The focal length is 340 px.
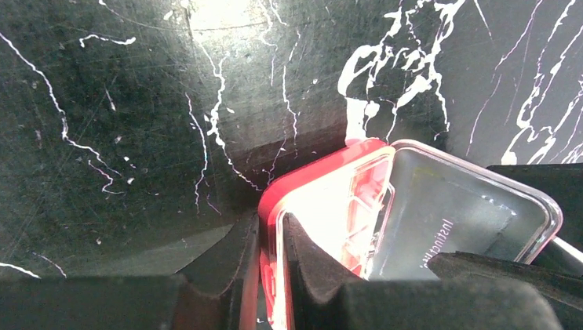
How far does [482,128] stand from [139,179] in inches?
7.54

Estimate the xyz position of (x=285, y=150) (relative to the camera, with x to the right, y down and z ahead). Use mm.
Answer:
(-3, -6, 139)

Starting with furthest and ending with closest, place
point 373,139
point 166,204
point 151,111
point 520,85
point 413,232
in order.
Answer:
point 520,85, point 413,232, point 373,139, point 166,204, point 151,111

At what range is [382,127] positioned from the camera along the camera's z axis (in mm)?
160

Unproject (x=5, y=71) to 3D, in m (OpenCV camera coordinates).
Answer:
(-0.069, -0.023, 0.078)

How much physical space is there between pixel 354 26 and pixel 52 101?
0.096m

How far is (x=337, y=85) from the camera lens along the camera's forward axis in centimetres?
13.2

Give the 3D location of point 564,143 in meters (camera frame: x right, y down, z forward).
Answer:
(0.224, -0.017, 0.287)

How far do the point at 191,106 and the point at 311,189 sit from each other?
0.053m

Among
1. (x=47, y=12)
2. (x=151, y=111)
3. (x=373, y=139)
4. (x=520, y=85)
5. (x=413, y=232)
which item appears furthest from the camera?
(x=520, y=85)

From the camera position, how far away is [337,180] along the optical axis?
5.42 inches

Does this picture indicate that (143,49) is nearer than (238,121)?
Yes

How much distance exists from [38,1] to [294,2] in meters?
0.067

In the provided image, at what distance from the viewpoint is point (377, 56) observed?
133 millimetres

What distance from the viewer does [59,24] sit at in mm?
79

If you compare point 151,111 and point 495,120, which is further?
point 495,120

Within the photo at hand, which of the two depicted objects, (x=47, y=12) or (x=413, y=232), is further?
(x=413, y=232)

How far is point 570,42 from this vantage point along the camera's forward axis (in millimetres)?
196

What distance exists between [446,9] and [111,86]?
12.5 centimetres

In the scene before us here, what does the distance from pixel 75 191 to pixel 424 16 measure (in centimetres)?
14.0

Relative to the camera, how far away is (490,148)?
0.226m

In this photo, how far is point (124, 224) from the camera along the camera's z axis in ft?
0.399

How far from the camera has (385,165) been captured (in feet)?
0.510
